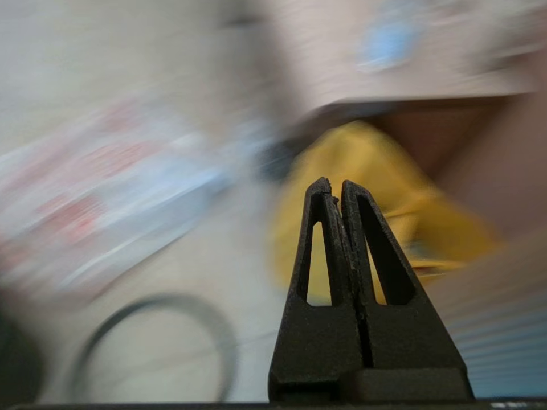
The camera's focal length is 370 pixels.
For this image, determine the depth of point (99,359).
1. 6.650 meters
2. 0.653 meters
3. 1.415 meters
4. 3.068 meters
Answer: 2
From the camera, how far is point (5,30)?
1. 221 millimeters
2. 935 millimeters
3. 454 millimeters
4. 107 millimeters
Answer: 2
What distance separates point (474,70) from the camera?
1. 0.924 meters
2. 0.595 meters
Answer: 2
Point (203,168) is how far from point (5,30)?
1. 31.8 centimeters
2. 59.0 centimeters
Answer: 2
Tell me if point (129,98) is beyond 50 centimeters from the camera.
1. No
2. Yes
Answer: 2
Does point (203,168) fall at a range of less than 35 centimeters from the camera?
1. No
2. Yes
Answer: 1
